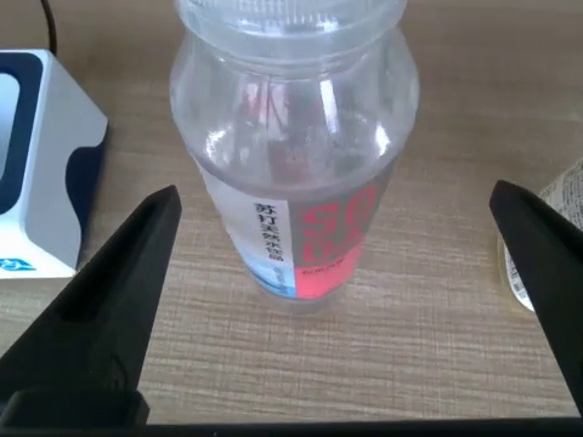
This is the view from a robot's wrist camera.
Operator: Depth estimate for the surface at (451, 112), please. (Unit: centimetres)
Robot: 27.9
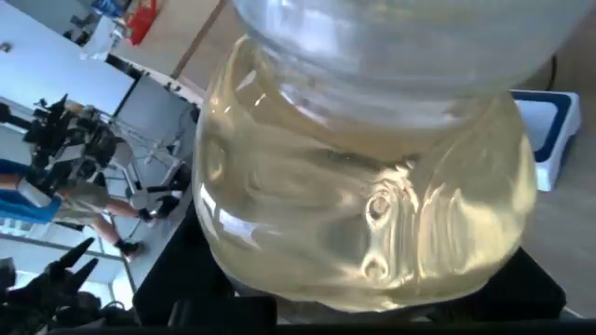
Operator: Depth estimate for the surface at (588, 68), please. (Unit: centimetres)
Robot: 43.3
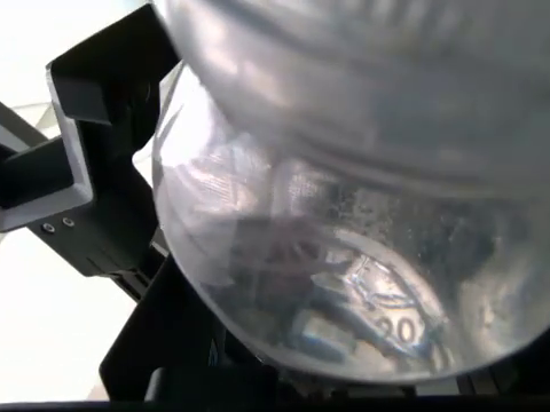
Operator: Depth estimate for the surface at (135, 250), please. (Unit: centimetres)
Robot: 29.7
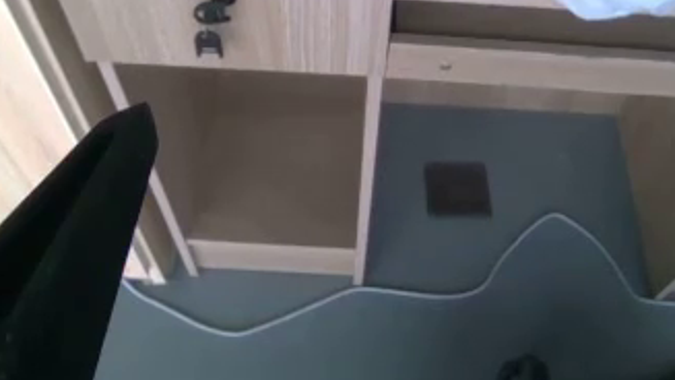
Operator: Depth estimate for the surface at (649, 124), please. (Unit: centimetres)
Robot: 118.5
